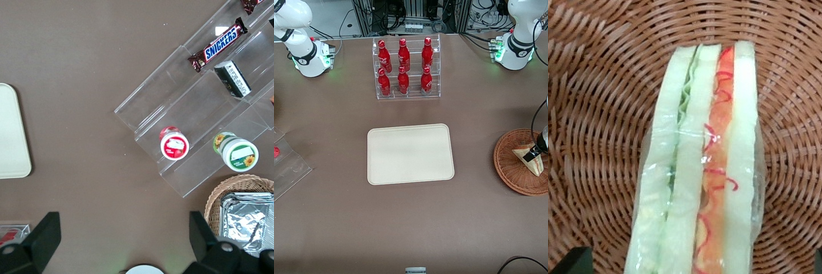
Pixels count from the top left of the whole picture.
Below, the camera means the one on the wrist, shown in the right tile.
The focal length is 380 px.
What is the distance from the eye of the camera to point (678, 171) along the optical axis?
0.165m

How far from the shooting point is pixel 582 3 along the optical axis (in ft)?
0.705

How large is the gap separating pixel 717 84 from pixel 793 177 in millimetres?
88

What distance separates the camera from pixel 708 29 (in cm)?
22.5

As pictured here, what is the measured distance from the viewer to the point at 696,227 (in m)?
0.151

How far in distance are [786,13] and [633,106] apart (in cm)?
11.0

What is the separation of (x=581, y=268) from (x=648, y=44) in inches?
5.45

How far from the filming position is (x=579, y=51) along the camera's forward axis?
238mm

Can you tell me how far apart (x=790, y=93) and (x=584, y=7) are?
12.9 cm

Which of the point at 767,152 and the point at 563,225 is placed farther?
the point at 563,225

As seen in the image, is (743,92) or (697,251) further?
(743,92)

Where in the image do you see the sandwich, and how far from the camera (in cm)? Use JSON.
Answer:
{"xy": [698, 206], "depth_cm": 15.6}

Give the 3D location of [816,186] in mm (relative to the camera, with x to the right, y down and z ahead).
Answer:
(84, 32, 232)

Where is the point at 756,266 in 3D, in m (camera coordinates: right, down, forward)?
(0.049, 0.088, 0.251)

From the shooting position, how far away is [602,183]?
256 mm

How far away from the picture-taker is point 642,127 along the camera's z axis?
243 mm

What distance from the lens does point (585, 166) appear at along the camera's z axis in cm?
25.6

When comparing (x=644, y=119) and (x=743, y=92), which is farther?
(x=644, y=119)
